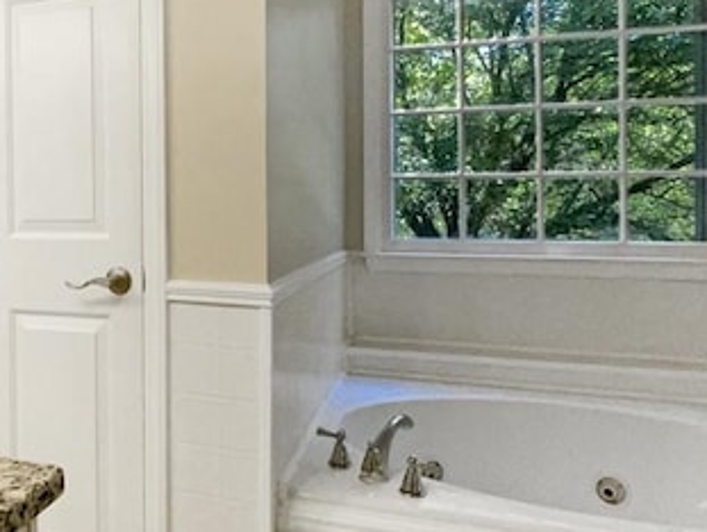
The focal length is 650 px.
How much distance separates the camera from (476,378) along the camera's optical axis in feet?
7.84

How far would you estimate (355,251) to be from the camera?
98.5 inches

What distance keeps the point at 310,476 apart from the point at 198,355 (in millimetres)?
441

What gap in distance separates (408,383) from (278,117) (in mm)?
1225

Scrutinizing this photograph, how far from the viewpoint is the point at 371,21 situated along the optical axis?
245cm

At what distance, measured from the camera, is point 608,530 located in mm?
1443

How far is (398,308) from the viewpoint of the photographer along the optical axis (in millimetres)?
2501

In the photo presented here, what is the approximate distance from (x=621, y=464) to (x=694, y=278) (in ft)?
2.20

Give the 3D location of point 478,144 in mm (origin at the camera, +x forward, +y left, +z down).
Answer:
(2527, -435, -454)

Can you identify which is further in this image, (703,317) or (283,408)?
(703,317)

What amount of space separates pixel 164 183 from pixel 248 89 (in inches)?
11.1

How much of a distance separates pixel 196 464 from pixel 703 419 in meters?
1.55

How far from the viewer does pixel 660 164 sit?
246 centimetres

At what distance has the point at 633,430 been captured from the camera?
2.18 m

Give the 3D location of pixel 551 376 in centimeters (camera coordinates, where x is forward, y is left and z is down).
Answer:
(236, -64, 37)

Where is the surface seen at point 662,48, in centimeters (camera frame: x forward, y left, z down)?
(244, -102, -75)

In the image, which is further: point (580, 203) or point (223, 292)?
point (580, 203)

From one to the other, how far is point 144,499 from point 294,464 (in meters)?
0.39

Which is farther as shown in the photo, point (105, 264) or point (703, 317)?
point (703, 317)

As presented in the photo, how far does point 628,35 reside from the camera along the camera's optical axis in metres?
2.43

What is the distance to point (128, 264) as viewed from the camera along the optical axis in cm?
144
